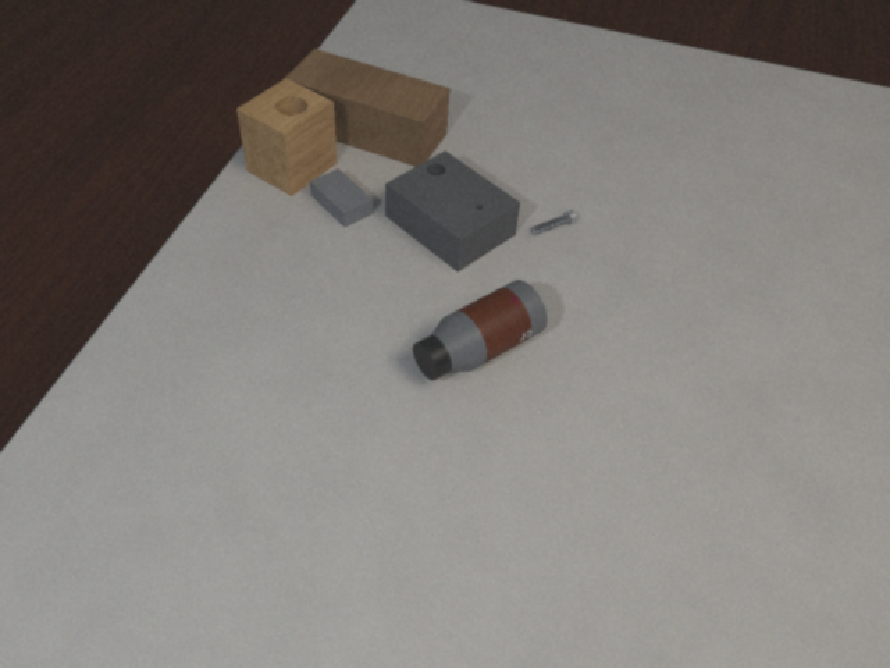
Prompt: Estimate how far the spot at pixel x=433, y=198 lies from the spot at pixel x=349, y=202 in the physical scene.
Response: 7.4 cm

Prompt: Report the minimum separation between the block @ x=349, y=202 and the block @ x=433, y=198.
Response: 1.1 cm

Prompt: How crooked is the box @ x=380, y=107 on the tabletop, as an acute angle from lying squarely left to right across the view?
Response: 23 degrees

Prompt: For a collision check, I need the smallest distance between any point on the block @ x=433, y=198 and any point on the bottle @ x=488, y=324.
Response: 5.3 cm

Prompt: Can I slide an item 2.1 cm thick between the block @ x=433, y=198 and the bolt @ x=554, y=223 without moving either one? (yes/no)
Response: No

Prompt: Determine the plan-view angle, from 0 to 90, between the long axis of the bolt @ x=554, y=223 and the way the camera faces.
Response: 56 degrees

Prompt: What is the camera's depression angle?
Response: 49 degrees

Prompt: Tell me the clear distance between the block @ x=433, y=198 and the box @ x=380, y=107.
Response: 2.7 cm

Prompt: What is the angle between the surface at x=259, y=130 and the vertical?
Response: 1 degree

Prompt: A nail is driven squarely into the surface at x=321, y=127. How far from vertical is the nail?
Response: 90 degrees

